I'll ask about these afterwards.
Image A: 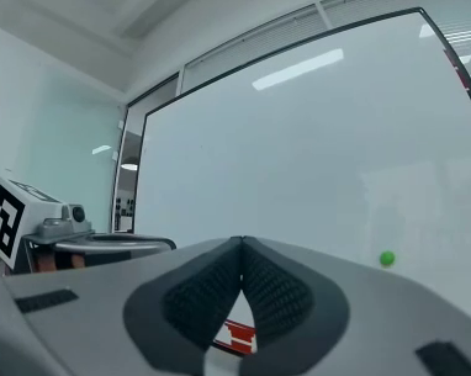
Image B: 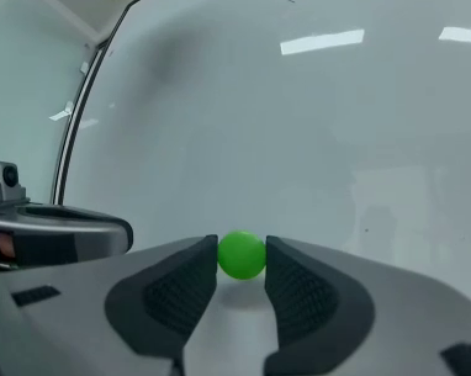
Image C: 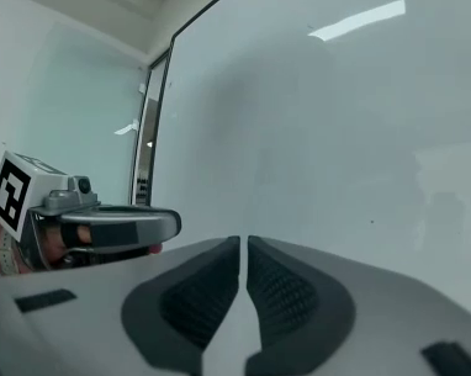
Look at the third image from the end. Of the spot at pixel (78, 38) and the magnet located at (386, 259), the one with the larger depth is the spot at pixel (78, 38).
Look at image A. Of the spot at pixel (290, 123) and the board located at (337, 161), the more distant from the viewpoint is the spot at pixel (290, 123).
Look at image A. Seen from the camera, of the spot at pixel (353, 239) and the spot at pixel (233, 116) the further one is the spot at pixel (233, 116).
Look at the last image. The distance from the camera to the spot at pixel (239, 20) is 0.272 m.
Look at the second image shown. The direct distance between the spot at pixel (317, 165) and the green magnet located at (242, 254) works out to 0.085 m.
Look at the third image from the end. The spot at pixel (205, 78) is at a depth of 1.193 m.
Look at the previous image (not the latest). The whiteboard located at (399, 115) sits 0.111 m from the camera.
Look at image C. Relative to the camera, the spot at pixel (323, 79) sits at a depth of 0.184 m.
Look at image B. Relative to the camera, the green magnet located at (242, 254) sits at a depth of 0.108 m.
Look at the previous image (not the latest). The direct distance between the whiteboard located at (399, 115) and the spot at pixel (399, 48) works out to 0.074 m.
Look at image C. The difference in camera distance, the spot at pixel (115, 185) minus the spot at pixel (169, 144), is 0.946 m.
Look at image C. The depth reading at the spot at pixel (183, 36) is 0.421 m.
